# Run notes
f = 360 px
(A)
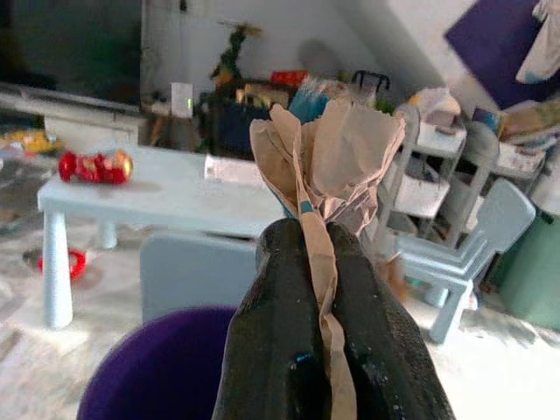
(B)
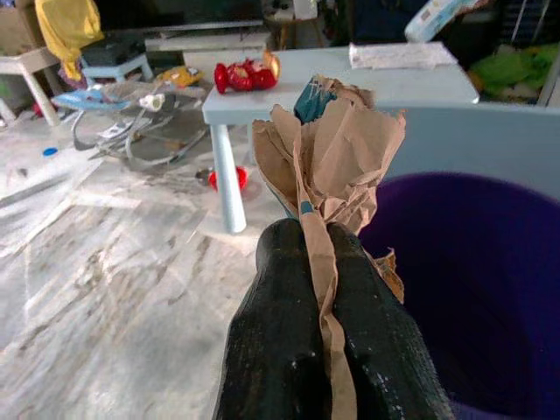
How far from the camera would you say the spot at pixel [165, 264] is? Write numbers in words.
One hundred thirteen centimetres.

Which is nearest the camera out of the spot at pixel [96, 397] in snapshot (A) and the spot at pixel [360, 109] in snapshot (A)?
The spot at pixel [360, 109] in snapshot (A).

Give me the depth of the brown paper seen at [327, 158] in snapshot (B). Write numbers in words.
Eleven centimetres.

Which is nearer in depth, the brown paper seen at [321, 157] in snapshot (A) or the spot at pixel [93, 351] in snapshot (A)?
The brown paper seen at [321, 157] in snapshot (A).

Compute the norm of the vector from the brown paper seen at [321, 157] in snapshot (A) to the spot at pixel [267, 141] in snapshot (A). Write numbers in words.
Two centimetres.

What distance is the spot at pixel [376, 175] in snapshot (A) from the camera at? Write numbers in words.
Eleven centimetres.

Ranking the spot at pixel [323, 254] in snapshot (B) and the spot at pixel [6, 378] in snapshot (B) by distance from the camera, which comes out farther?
The spot at pixel [6, 378] in snapshot (B).

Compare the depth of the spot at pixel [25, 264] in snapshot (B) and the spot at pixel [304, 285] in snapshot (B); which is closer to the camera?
The spot at pixel [304, 285] in snapshot (B).

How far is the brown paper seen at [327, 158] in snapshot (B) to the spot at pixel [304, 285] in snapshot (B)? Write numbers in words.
Five centimetres.

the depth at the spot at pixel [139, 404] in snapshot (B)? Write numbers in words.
Eighty-two centimetres.

